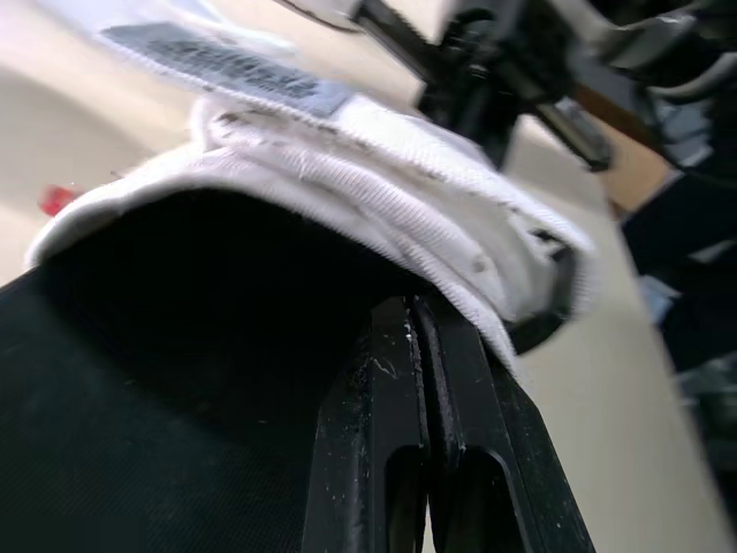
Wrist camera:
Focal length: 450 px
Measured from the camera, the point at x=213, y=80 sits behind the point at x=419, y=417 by 0.9 inches.
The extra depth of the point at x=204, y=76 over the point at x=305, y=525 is 1.2 inches.
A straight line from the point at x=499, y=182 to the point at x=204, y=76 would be 2.3 inches long.
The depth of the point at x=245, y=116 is 3.3 inches.
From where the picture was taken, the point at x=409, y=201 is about 3.1 inches away.
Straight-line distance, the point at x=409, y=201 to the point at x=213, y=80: 1.7 inches.
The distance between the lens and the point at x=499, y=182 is 3.2 inches.
